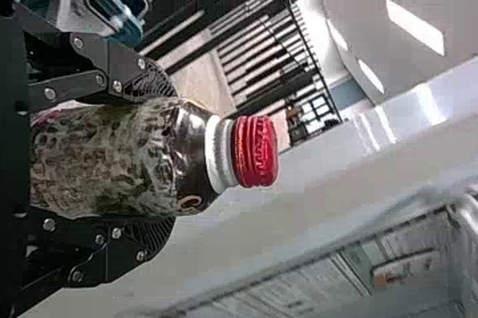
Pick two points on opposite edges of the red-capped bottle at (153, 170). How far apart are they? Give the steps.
Physical size: about 5.4 cm
Endpoints: (152, 101), (155, 215)
Size in pixels = sqrt((155 - 152)^2 + (215 - 101)^2) = 114 px
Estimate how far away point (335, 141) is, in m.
0.203
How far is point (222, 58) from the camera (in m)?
3.643
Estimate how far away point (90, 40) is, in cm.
11.5
